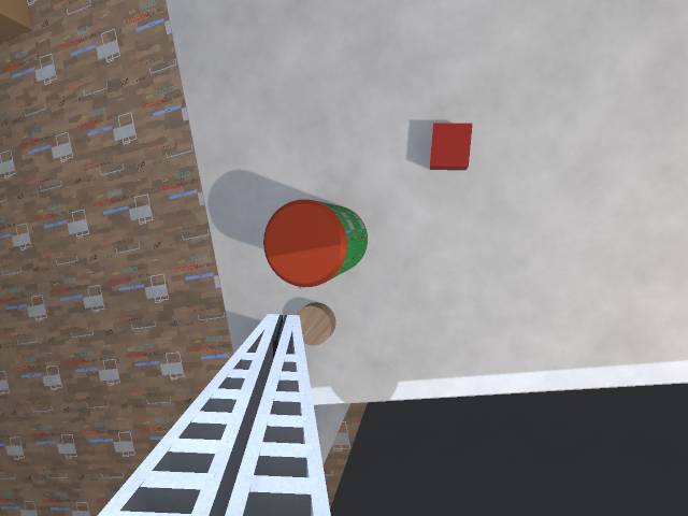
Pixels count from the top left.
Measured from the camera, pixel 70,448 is 173.5 centimeters away.
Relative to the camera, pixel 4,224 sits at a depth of 170.7 centimeters.
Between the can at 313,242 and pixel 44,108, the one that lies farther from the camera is pixel 44,108.
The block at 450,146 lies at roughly 34.4 centimeters from the camera.
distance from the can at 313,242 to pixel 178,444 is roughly 22.2 centimeters
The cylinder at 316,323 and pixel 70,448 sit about 204.1 centimeters from each other.
